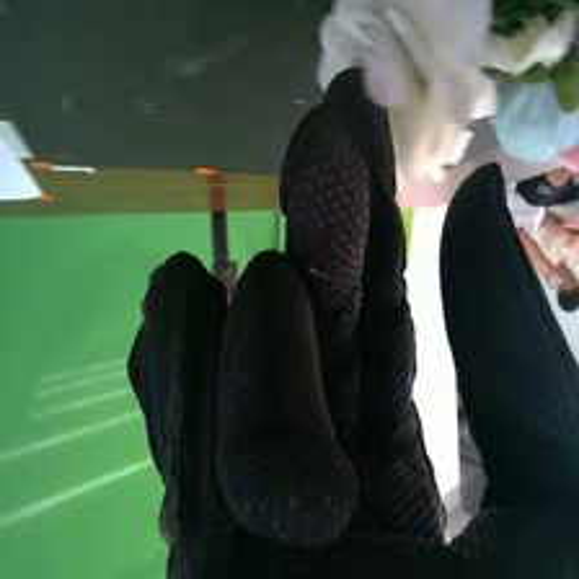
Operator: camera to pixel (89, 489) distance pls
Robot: 101.0 cm or so.
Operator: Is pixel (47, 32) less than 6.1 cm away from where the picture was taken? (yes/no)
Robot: No.
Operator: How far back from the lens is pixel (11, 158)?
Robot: Pixel (11, 158) sits about 18.1 cm away.
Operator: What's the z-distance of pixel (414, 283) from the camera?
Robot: 273.9 cm or so.
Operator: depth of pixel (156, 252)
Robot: That's 111.0 cm.
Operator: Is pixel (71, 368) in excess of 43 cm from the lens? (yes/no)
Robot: Yes.
